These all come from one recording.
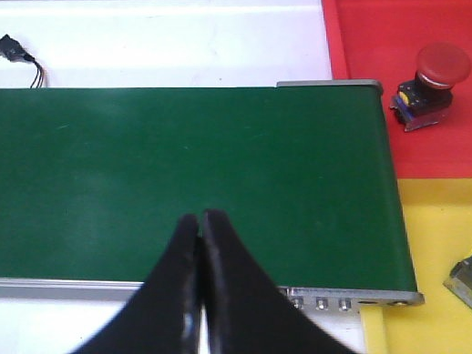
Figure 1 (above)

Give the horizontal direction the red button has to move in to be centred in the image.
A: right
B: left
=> B
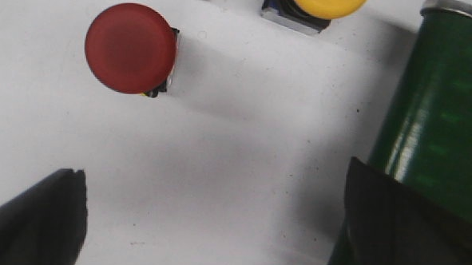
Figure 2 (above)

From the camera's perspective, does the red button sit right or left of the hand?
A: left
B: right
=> A
